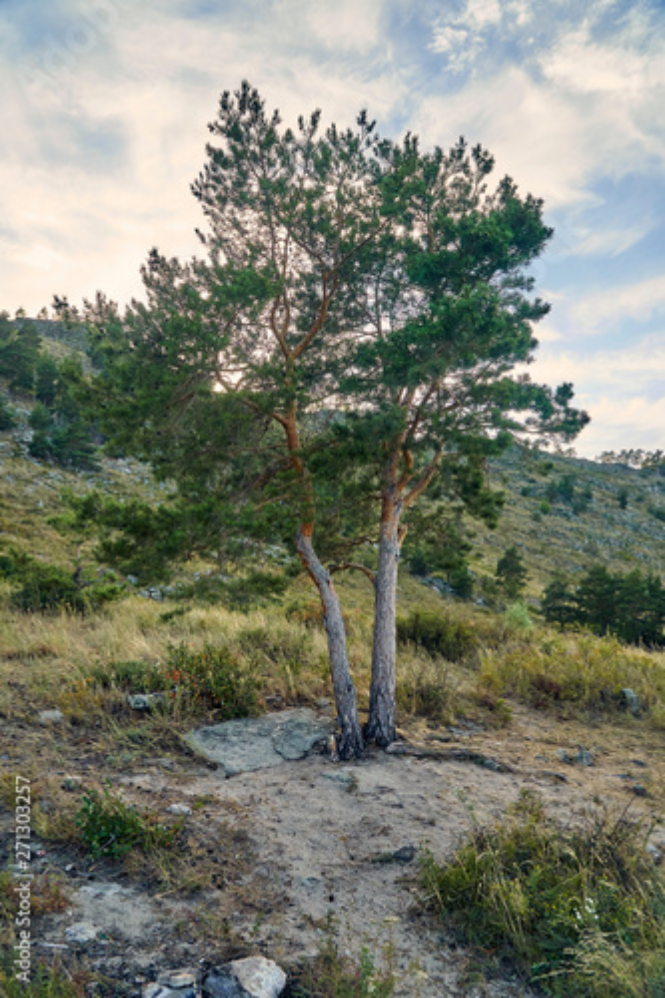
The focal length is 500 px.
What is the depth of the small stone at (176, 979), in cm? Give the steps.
Opposite edges: (157, 981), (195, 978)
Actual span ≈ 22.4 cm
Span in pixels = sqrt((195 - 157)^2 + (981 - 978)^2) = 38 px
Depth = focal length * actual span / span in pixels = 500 * 22.4 / 38 = 294.7 cm
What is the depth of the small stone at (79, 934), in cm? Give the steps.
Opposite edges: (64, 932), (97, 932)
Actual span ≈ 21.1 cm
Span in pixels = 97 - 64 = 33 px
Depth = focal length * actual span / span in pixels = 500 * 21.1 / 33 = 319.7 cm
